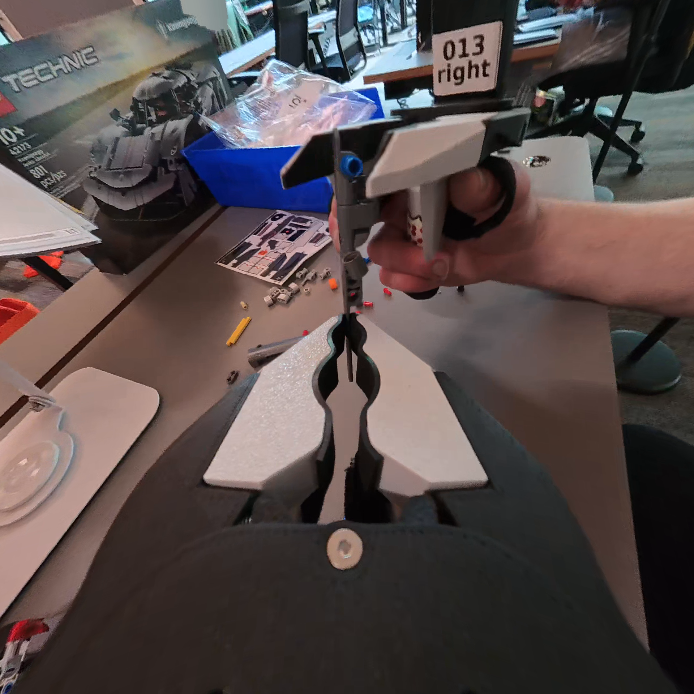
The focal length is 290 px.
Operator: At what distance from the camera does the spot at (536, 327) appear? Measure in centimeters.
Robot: 26.4 cm
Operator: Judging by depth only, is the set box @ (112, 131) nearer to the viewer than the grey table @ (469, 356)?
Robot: no
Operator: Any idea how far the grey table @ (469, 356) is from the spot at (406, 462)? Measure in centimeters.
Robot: 21.6 cm
